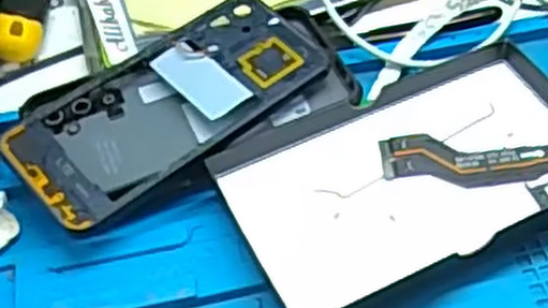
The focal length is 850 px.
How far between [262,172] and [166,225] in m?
0.053

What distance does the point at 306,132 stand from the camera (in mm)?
430

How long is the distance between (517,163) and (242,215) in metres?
0.139

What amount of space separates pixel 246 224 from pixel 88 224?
70 mm

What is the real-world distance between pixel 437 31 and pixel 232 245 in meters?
0.172

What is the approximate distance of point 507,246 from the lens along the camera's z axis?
397 mm

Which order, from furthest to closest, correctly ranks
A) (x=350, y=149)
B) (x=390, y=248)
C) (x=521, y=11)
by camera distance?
(x=521, y=11)
(x=350, y=149)
(x=390, y=248)

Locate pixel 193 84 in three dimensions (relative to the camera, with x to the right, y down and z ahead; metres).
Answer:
(-0.041, -0.036, 0.438)

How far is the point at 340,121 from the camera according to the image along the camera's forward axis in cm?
43.3

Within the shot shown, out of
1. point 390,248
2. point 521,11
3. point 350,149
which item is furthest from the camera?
point 521,11

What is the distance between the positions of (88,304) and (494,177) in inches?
7.90

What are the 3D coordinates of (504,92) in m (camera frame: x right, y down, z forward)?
(0.122, -0.032, 0.443)

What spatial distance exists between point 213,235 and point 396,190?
90 millimetres

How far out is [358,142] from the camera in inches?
16.87

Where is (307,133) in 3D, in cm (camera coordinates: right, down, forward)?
(1.7, -1.0, 43.0)

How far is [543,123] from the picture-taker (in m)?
0.429

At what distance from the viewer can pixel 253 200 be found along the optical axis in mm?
404

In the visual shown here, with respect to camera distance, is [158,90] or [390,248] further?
[158,90]

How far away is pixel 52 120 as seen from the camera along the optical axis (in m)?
0.440

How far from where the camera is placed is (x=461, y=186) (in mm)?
408

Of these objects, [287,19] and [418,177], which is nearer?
[418,177]

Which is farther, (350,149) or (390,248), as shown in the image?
(350,149)

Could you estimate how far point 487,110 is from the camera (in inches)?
17.23
